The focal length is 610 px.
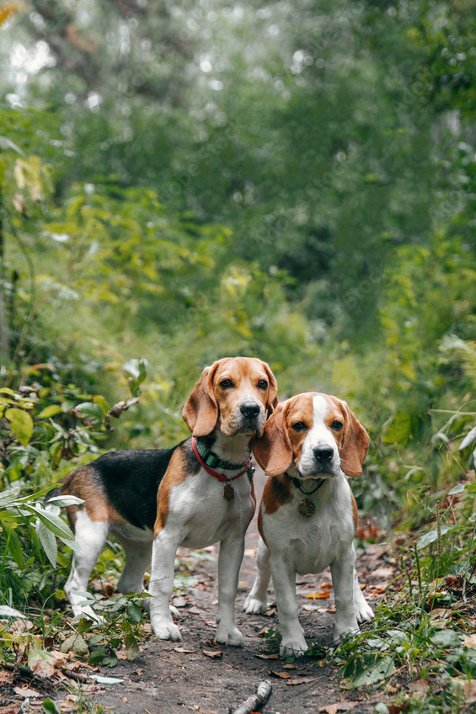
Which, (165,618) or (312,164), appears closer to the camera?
(165,618)

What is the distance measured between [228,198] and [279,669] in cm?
1432

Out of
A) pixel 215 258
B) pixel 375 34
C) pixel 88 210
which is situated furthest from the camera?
pixel 375 34

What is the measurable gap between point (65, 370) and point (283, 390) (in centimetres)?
456

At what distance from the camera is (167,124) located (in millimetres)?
16832

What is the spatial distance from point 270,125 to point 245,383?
15082 millimetres

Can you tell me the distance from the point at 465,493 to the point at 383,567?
98 centimetres

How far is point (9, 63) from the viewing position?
66.0ft

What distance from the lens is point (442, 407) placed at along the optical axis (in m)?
6.14

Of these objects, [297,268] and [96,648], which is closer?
[96,648]

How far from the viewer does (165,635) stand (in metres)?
3.72

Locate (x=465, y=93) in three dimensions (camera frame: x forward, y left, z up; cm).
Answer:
(820, -308, 356)

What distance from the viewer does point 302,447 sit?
3338 millimetres

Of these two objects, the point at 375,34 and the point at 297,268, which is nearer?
the point at 375,34

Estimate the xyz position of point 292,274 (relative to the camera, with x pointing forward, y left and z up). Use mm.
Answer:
(18977, -1699, 2551)

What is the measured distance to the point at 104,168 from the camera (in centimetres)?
1630

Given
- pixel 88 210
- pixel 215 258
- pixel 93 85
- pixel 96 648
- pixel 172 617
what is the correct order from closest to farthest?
pixel 96 648
pixel 172 617
pixel 88 210
pixel 215 258
pixel 93 85

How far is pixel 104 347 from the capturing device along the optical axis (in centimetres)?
664

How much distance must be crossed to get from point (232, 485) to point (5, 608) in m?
1.47

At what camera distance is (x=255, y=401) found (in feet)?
11.8

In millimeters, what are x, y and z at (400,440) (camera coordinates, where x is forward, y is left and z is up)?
(2923, -772, -397)

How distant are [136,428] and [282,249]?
10.3m

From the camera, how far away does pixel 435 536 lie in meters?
3.50
